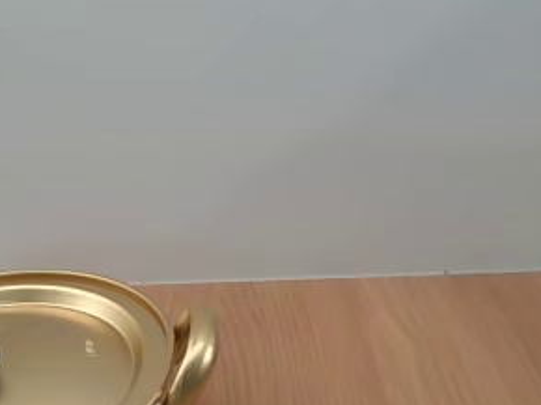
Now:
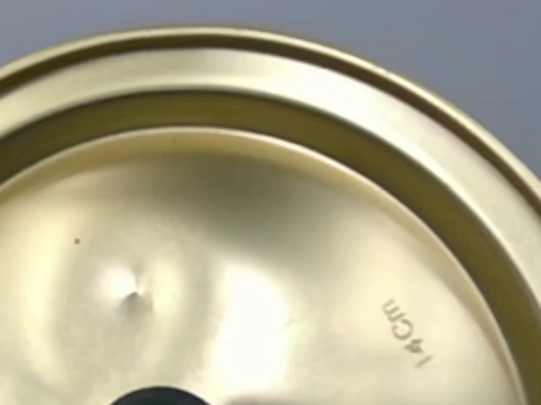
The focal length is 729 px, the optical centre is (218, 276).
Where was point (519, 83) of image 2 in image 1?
out of view
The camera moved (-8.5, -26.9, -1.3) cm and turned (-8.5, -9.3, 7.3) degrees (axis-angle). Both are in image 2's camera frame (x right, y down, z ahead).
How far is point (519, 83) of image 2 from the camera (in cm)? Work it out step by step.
Match in image 1: out of view, so can't triangulate
Estimated depth ≈ 29.1 cm
